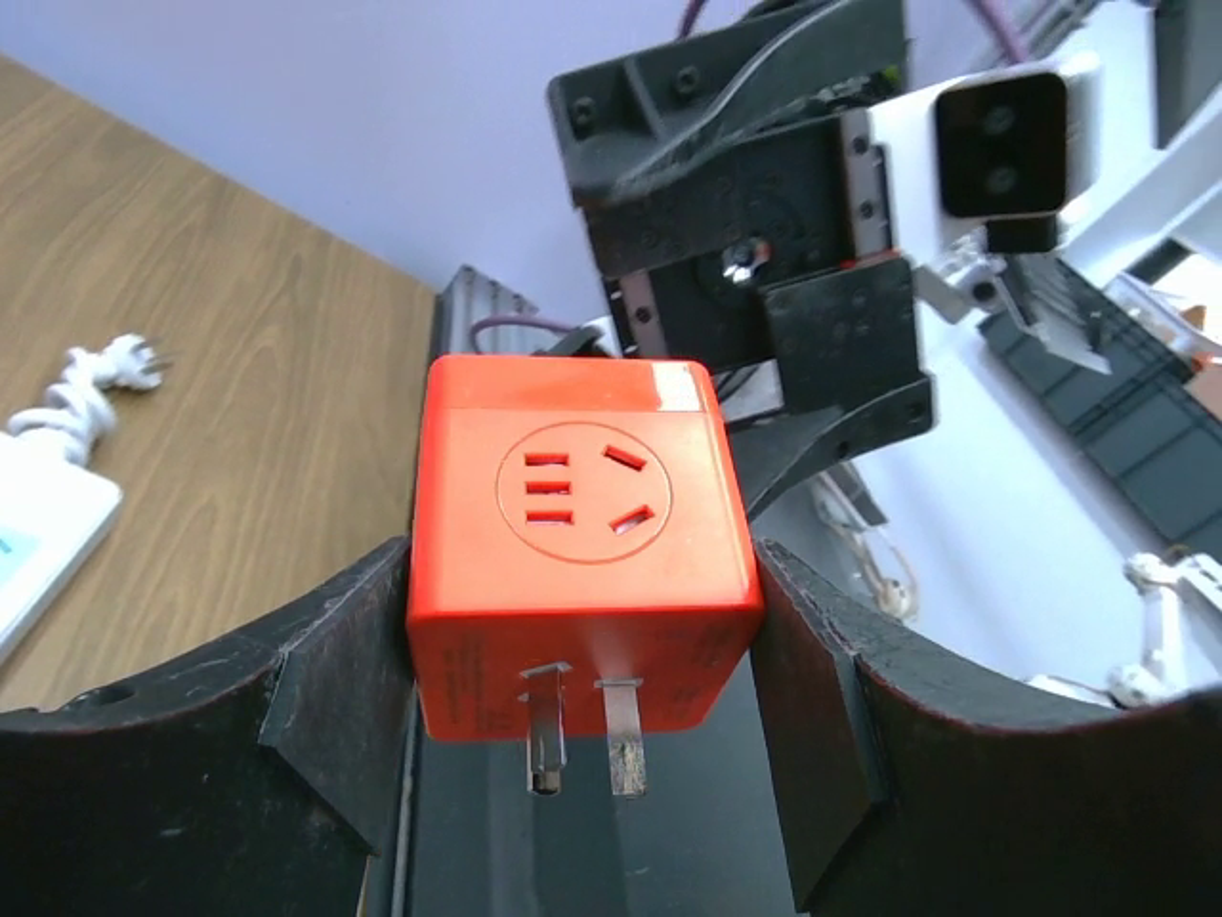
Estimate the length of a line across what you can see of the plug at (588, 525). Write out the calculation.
Physical span ≈ 7.5 cm
Opposite edges: (580, 734), (595, 360)
Span in pixels = sqrt((595 - 580)^2 + (734 - 360)^2) = 374 px
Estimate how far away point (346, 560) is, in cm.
43.8
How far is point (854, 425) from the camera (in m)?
0.243
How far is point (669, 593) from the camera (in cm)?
12.4
